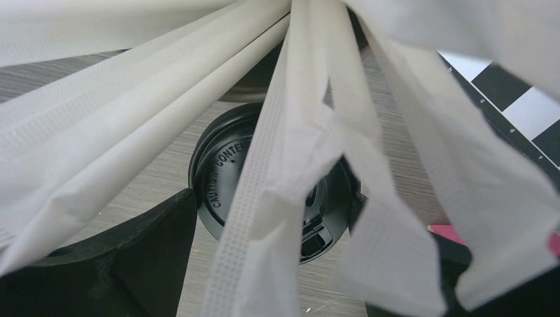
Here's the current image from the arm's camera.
Give me the depth of point (x=88, y=246). Report lengths in cm. Round it. 8cm
How much further away from here is point (x=175, y=307) than point (x=455, y=301) (cm)? Round it. 6cm
Say how far point (x=178, y=252) is from point (x=88, y=246). Report lengths in cm. Round it. 5cm
please estimate depth for point (x=467, y=261)
Report lengths in cm. Round it. 6cm
closer one? point (x=158, y=188) / point (x=178, y=252) Point (x=178, y=252)
Give me the range from the camera to point (x=218, y=171). Report lengths in cm. Round it. 14cm
